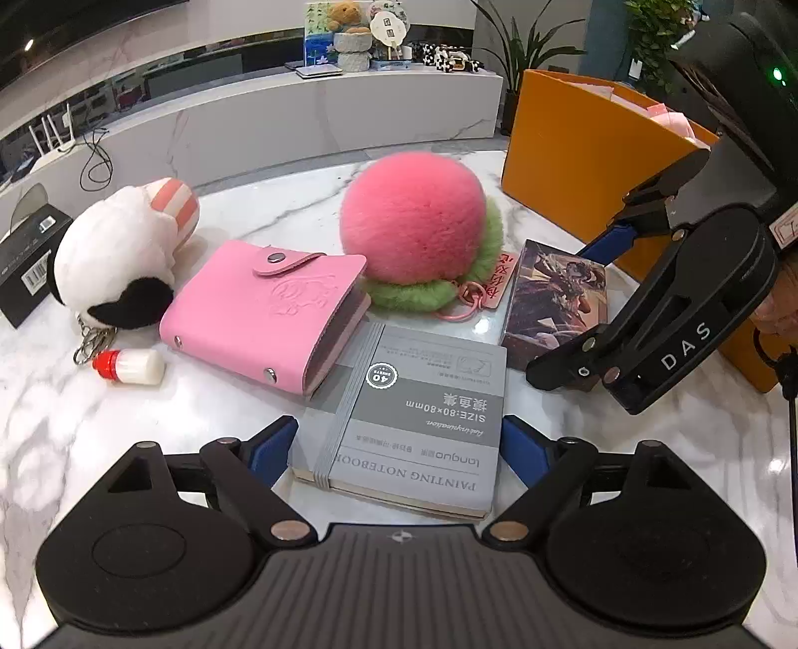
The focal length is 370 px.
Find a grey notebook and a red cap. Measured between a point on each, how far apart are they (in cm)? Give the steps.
Grey notebook: at (403, 424), depth ≈ 15.0 cm
Red cap: at (103, 361), depth ≈ 15.9 cm
Difference across the image ≈ 16.9 cm
Depth difference = 15.9 − 15.0 = 0.9 cm
Straight-line distance = √(difference across the image² + depth difference²) = √(16.9² + 0.9²) = 16.9 cm
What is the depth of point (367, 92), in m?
1.134
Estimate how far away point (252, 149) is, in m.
1.123
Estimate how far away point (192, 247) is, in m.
0.249
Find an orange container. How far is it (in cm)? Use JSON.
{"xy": [580, 150], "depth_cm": 22.9}
